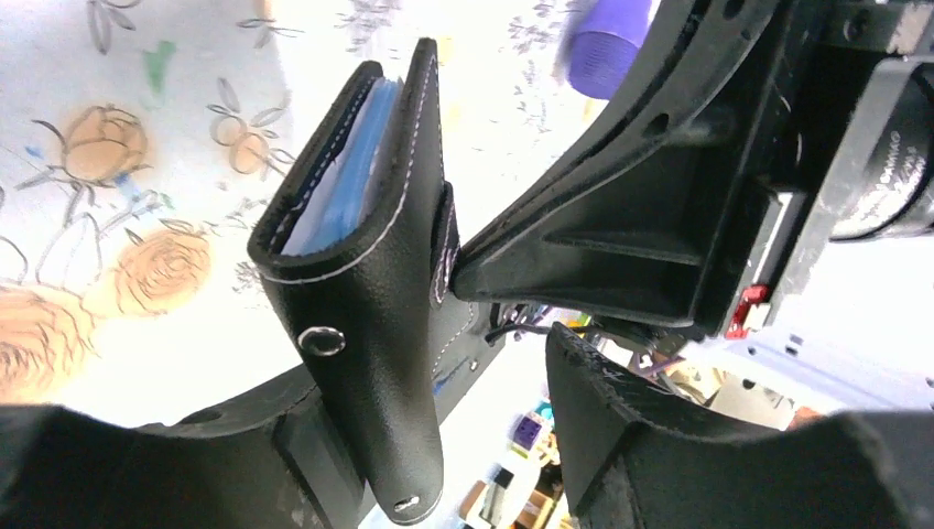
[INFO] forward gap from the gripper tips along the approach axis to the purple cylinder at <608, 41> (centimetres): 21.9
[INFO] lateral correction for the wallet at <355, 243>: left
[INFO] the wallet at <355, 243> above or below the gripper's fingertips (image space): above
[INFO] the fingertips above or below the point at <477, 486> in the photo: above
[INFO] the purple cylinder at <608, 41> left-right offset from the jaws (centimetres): right: 9.0
